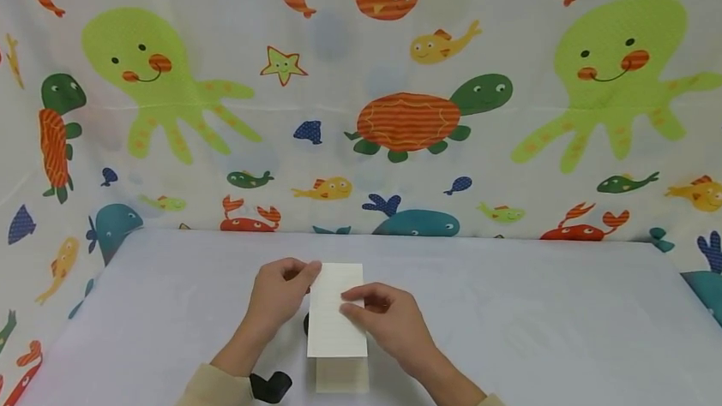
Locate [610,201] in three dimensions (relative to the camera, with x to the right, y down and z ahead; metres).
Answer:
(0.413, -0.003, 0.719)

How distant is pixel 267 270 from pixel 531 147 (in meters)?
0.437

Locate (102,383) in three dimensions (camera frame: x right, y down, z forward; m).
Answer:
(-0.379, 0.295, 0.551)

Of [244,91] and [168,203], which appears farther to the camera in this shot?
[168,203]

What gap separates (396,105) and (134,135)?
424mm

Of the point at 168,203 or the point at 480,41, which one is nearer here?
the point at 480,41

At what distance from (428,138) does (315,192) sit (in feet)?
0.729

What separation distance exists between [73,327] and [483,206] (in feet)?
2.366

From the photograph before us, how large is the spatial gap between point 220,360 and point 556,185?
58.0 cm

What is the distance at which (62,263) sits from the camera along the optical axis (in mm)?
559

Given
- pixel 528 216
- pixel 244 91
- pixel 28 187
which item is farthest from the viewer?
pixel 528 216

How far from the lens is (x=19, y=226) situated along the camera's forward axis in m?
0.456

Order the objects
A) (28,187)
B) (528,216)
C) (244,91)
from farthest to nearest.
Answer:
(528,216) > (244,91) > (28,187)

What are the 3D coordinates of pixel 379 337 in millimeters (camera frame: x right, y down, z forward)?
(20, 170, 460)

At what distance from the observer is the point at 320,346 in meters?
0.480

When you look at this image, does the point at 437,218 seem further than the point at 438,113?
Yes

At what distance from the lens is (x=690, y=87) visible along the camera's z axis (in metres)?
0.571

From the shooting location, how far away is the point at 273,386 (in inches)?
18.13

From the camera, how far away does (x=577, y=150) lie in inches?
25.00

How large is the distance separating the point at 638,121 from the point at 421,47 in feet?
1.082

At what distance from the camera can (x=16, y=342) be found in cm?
48.6

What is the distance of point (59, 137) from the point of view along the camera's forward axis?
0.578 m

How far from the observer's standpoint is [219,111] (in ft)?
1.965
